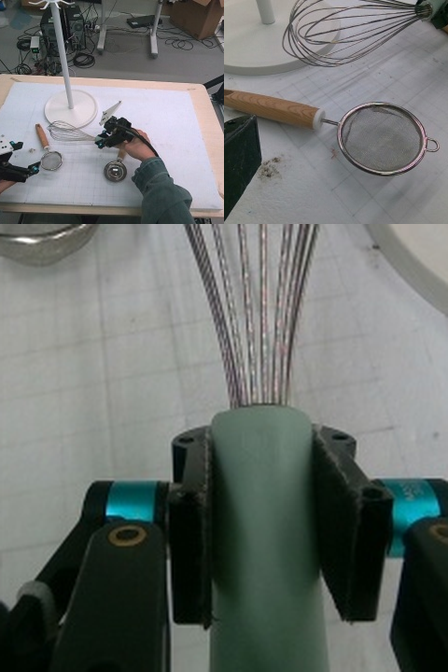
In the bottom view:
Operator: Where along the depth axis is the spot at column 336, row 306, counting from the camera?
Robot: 0.175 meters
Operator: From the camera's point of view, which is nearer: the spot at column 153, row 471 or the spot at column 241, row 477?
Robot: The spot at column 241, row 477
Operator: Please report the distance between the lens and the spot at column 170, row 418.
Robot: 0.164 meters
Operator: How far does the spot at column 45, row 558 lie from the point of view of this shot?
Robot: 0.148 meters
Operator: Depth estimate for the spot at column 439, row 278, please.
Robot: 0.165 meters
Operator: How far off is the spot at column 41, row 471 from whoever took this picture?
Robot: 0.160 meters
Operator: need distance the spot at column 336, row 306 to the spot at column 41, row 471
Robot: 0.129 meters
